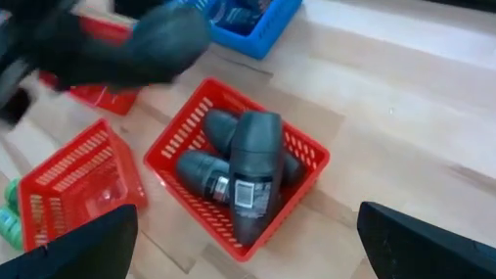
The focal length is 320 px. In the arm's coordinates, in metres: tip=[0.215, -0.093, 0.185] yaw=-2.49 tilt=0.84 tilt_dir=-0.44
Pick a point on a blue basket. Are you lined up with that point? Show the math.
Blue basket: pixel (250, 12)
Going straight down, the gripper lands at: (341, 261)
Gap right in the picture ≈ -0.062 m
Gap up in the picture ≈ 0.274 m
Picture right, in the arm's axes = (cos(yaw), sin(yaw)) = (cos(-2.49), sin(-2.49)) = (-0.795, -0.606)
Picture up, in the arm's axes = (-sin(yaw), cos(yaw)) = (0.606, -0.795)
Move = gap right * picture right + gap up * picture up = -0.062 * (-0.795, -0.606) + 0.274 * (0.606, -0.795) = (0.215, -0.180) m
Target = tip + move = (0.215, -0.093) + (0.215, -0.180) = (0.430, -0.273) m
Length of the move = sqrt(0.215^2 + (-0.180)^2) = 0.280 m
Lined up (within 0.02 m)? 0.280 >= 0.02, so no
